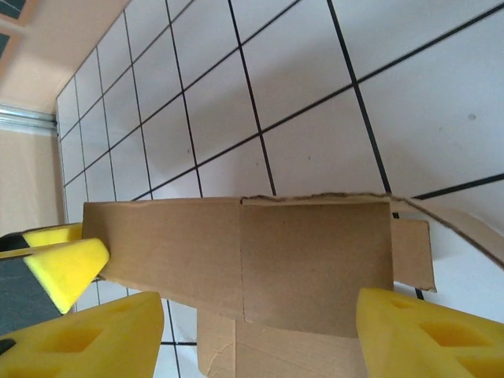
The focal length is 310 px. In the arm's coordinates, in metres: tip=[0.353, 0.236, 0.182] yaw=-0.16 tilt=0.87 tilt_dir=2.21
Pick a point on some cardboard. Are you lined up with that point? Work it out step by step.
Cardboard: pixel (286, 265)
Spot straight below the gripper: (291, 296)
Error right in the picture ≈ -0.002 m
Error up in the picture ≈ 0.010 m
Picture right, in the arm's axes = (cos(yaw), sin(yaw)) = (cos(-0.16), sin(-0.16)) = (0.987, -0.159)
Picture up, in the arm's axes = (-sin(yaw), cos(yaw)) = (0.159, 0.987)
Move = error right · picture right + error up · picture up = -0.002 · (0.987, -0.159) + 0.010 · (0.159, 0.987) = (0.000, 0.010) m
Goal = tip + move = (0.353, 0.236) + (0.000, 0.010) = (0.353, 0.246) m
Length of the move = √(0.000² + 0.010²) = 0.010 m
Lined up (within 0.02 m)? 0.010 < 0.02, so yes
